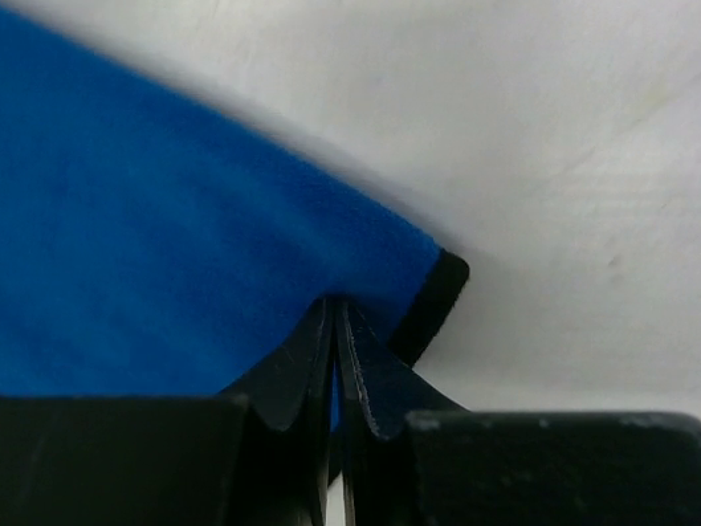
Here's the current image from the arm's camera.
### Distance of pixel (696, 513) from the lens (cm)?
about 3.0 centimetres

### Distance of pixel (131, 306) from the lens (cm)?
about 16.5 centimetres

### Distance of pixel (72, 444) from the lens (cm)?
about 3.2 centimetres

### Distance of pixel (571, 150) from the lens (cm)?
about 12.1 centimetres

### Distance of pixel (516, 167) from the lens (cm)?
about 12.5 centimetres

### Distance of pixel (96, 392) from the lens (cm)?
about 18.2 centimetres

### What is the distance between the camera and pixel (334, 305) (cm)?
about 13.9 centimetres

